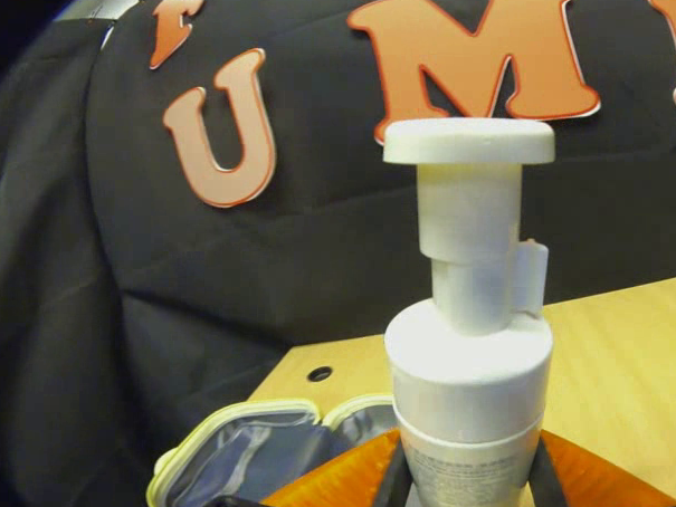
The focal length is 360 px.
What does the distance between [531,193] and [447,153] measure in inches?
22.71

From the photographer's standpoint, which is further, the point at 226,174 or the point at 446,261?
the point at 226,174

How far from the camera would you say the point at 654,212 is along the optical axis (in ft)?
1.524

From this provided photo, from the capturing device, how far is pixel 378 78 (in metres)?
0.533

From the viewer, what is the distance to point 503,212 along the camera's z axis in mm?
72

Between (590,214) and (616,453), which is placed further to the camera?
(590,214)

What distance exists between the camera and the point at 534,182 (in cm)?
53.6

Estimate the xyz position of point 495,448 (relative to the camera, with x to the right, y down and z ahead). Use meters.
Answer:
(0.040, 0.063, 0.079)

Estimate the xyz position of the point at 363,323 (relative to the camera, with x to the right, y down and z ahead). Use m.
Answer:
(0.052, 0.171, 0.768)

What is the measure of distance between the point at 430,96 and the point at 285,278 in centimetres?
48.7

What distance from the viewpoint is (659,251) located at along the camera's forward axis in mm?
484

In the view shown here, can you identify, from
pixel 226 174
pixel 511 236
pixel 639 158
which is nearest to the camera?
pixel 511 236

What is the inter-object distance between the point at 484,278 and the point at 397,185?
1.778ft

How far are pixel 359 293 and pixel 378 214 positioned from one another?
189 millimetres

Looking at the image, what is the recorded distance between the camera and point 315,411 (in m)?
0.468

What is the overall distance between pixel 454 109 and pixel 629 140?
12.54 inches

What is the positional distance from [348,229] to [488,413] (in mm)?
595

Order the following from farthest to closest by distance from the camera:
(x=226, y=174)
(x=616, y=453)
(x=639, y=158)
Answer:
(x=226, y=174), (x=639, y=158), (x=616, y=453)

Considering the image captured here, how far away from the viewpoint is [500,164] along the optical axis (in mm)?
68

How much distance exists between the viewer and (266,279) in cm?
77.7

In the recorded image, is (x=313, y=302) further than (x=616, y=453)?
Yes

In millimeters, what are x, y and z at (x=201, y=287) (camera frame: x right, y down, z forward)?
(-351, 84, 855)

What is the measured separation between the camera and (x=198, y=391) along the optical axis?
87.3 centimetres
